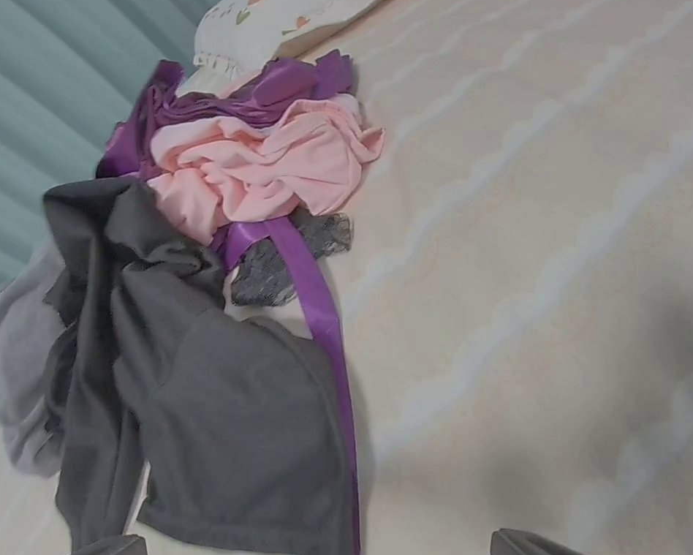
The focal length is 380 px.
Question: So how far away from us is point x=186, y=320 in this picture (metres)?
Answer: I'd say 0.203 metres.

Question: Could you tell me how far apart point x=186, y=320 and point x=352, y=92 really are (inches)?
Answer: That's roughly 10.5 inches.

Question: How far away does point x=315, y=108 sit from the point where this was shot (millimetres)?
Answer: That's 293 millimetres.

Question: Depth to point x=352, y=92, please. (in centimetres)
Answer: About 35.1 centimetres.

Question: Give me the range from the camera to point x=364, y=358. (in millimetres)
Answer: About 186 millimetres from the camera.

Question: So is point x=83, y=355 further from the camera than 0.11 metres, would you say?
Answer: yes

